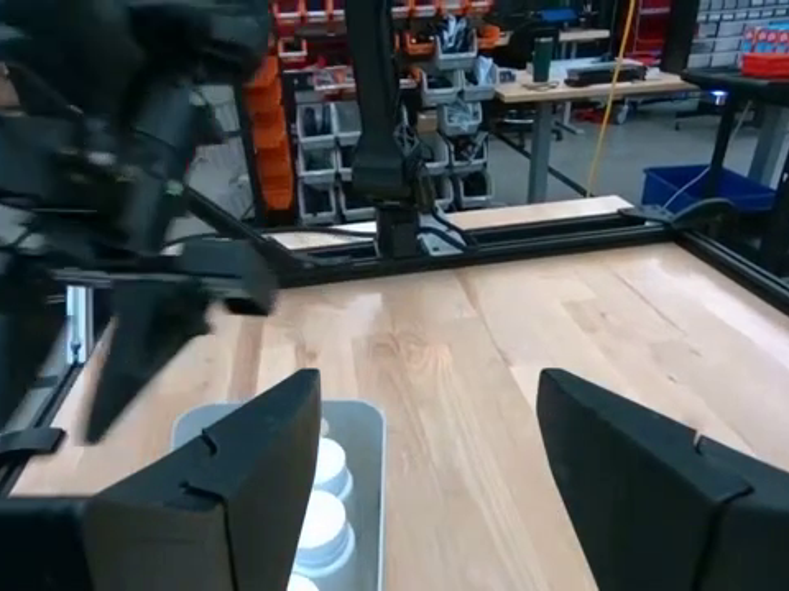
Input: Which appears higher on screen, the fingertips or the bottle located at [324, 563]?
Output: the fingertips
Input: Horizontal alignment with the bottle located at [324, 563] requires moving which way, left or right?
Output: left
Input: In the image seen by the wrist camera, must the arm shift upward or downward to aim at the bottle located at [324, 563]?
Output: down
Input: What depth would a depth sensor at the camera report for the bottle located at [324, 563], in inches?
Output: 11 inches
